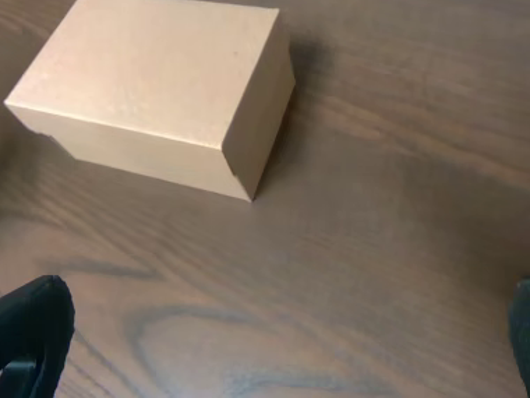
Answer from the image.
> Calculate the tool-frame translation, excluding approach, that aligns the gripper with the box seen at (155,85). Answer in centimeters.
Left by 10.0 centimeters, down by 3.0 centimeters.
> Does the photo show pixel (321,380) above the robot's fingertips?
No.
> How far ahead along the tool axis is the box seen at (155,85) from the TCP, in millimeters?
257 millimeters.
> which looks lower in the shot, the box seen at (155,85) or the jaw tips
The jaw tips.
